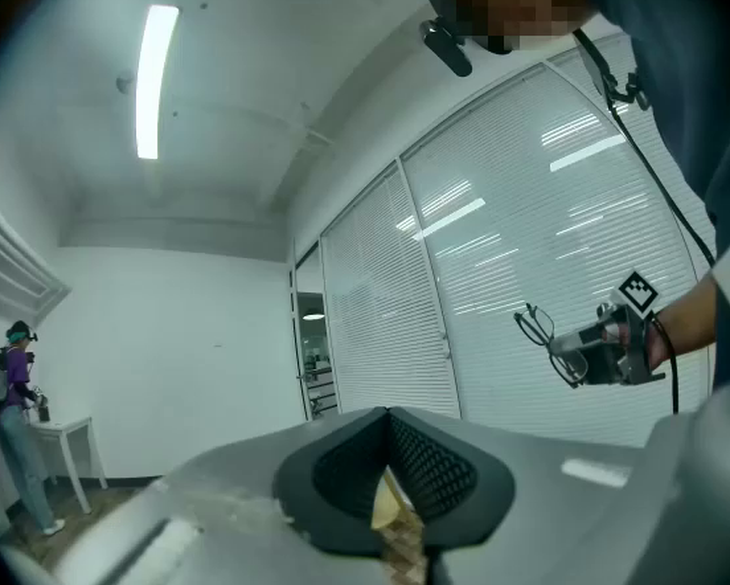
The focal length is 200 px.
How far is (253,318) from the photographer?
2.21m

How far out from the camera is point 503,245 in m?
0.76

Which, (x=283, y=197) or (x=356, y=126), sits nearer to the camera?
(x=356, y=126)

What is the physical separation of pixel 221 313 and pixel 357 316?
165.4cm

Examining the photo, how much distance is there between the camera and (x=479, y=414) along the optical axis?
76.6cm

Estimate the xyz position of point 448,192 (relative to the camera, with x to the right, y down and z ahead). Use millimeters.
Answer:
(447, -546, 967)

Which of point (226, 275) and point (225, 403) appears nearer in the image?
point (225, 403)

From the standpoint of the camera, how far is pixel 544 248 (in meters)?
0.63

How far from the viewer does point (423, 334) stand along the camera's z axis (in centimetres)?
104.9

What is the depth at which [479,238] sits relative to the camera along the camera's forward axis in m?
0.84

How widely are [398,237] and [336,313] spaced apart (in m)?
0.85

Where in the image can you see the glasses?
(542, 339)

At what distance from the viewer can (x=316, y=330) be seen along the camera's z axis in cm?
300.1

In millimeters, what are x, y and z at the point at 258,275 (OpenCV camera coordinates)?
(-1360, -218, 2399)

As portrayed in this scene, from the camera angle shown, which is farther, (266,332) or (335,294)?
(266,332)

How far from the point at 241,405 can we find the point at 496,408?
7.749 ft

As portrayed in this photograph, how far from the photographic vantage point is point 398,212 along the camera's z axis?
1232mm

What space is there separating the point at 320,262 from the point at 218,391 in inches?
69.13
